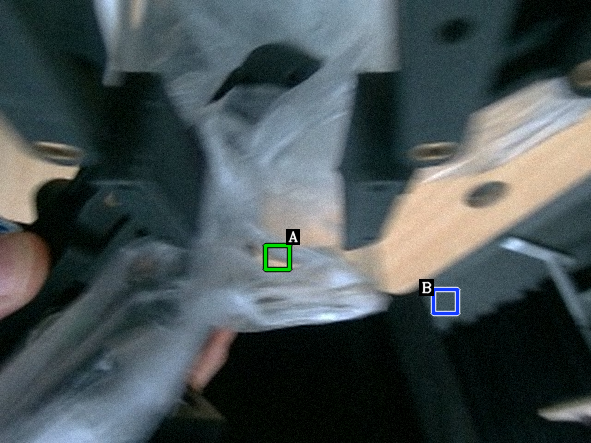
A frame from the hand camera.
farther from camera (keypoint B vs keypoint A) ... keypoint B
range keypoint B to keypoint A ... 94 inches
